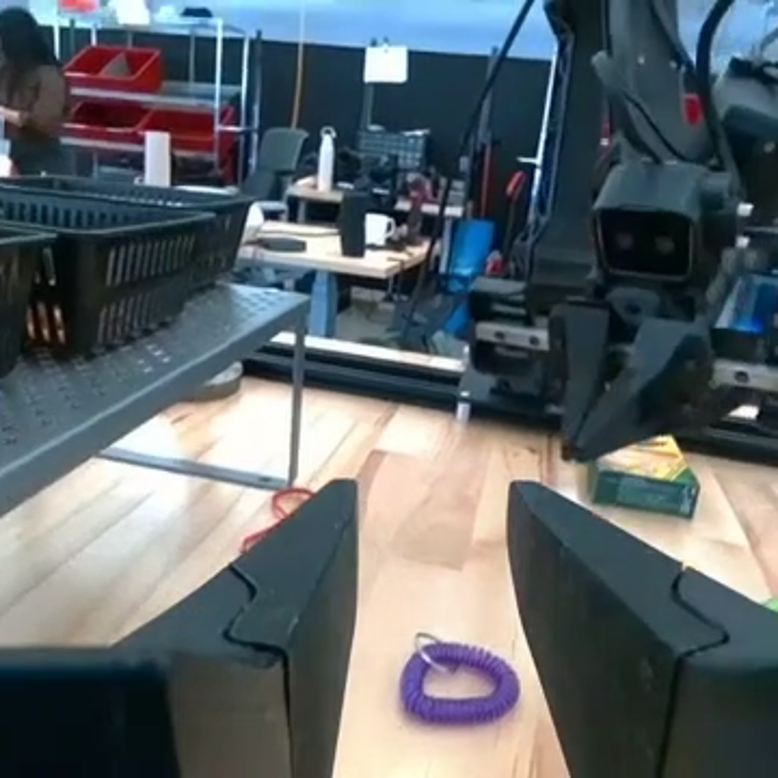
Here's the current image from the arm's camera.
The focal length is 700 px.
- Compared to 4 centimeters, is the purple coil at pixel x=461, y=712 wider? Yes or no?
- yes
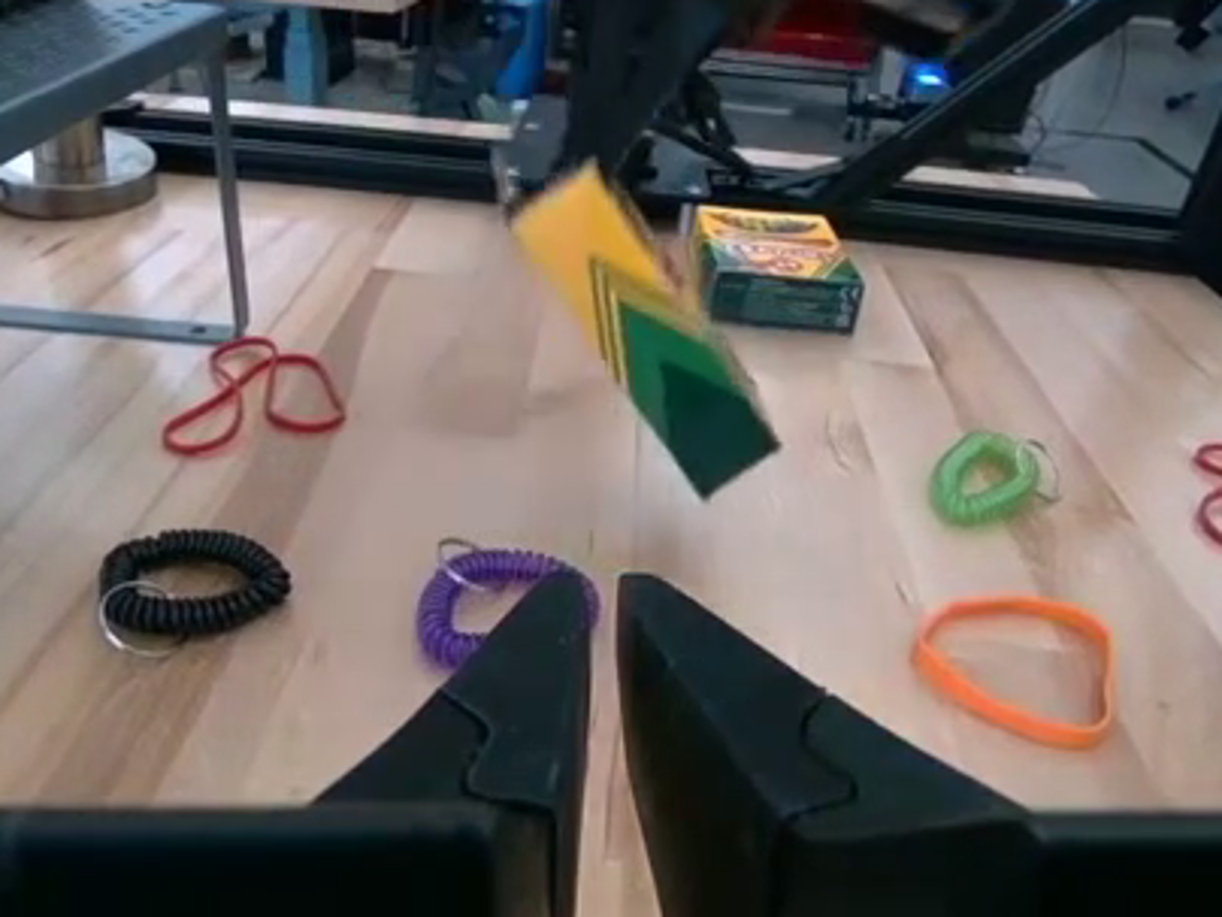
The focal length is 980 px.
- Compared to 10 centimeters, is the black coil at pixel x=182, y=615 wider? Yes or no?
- no
